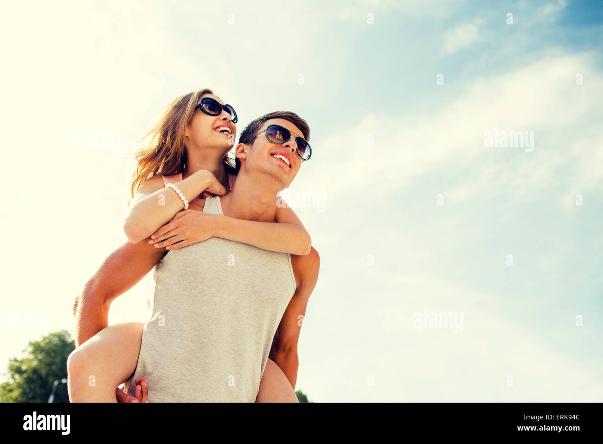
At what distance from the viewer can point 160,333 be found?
3.22m

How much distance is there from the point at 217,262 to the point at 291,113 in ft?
6.02

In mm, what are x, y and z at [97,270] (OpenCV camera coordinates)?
(-1705, 404, 3568)

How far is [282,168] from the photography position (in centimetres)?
393

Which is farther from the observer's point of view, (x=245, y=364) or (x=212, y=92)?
(x=212, y=92)

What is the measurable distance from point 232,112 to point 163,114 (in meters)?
0.73

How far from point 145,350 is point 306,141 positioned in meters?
2.40

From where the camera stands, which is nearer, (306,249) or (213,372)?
(213,372)

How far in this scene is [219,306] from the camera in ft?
10.7

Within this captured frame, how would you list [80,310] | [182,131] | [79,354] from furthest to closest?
1. [182,131]
2. [80,310]
3. [79,354]

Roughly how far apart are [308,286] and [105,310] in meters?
1.78

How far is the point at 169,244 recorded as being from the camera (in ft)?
11.1

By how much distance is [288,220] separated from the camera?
4.07 meters

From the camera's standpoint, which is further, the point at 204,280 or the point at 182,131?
the point at 182,131

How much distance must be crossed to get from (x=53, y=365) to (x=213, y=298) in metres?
46.5

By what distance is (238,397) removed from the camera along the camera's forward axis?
10.4 feet

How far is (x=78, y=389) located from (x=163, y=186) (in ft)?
5.99

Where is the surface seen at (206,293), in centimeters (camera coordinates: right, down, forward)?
(-73, 54, 327)

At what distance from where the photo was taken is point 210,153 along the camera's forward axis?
436 centimetres

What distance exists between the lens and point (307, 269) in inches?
158

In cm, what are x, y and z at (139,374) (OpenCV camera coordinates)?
(-120, 113, 317)

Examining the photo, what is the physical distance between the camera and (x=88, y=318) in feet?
11.0

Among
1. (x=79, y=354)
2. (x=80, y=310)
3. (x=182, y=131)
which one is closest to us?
(x=79, y=354)
